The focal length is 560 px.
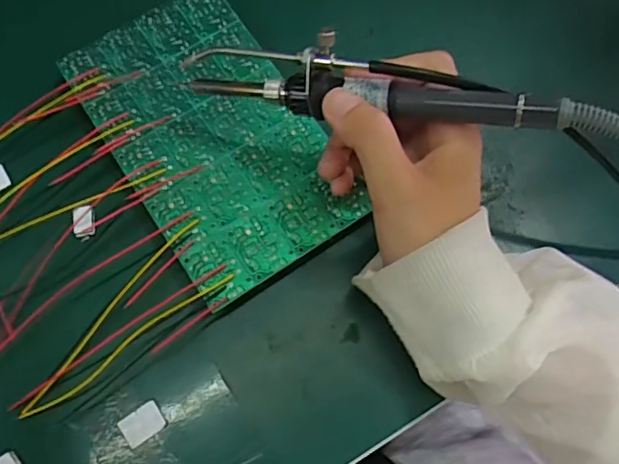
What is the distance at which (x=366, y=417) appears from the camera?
0.274 m

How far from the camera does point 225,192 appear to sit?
0.294 meters

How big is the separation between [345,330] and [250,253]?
0.063 m

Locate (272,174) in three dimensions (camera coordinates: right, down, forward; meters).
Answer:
(-0.020, -0.031, 0.297)

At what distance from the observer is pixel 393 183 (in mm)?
228

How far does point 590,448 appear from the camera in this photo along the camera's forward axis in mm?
231

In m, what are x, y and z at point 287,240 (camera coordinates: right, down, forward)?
(-0.011, 0.004, 0.286)

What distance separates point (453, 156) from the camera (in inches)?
9.31

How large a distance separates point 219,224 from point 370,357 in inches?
4.06

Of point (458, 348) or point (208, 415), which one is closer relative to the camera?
point (458, 348)

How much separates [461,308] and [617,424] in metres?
0.078

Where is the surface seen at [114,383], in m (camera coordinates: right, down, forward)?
(-0.096, 0.074, 0.273)

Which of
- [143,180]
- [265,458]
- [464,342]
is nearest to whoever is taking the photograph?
[464,342]

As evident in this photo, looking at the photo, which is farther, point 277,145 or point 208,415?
point 277,145

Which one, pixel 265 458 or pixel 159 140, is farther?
pixel 159 140

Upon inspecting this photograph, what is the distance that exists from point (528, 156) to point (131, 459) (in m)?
0.260

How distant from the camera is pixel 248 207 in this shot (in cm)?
29.1

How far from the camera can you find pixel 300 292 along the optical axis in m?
0.289

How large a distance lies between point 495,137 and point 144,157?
0.632 ft

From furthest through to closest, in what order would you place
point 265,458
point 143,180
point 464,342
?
1. point 143,180
2. point 265,458
3. point 464,342

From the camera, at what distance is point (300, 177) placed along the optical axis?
0.297 meters

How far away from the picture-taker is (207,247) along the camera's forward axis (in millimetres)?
284

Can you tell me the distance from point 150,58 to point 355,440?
0.773 feet
